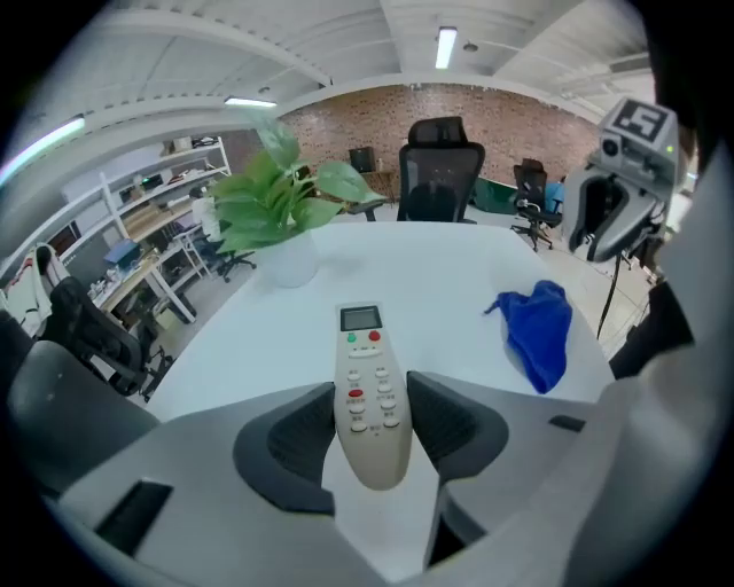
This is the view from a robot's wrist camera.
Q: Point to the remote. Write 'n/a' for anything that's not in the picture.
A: (369, 390)
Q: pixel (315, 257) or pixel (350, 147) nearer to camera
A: The nearer to the camera, of pixel (315, 257) and pixel (350, 147), is pixel (315, 257).
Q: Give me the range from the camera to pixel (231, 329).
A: Along the camera's viewing axis, pixel (231, 329) is 21.5 centimetres out.
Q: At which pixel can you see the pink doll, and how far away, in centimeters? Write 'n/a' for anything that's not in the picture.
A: n/a
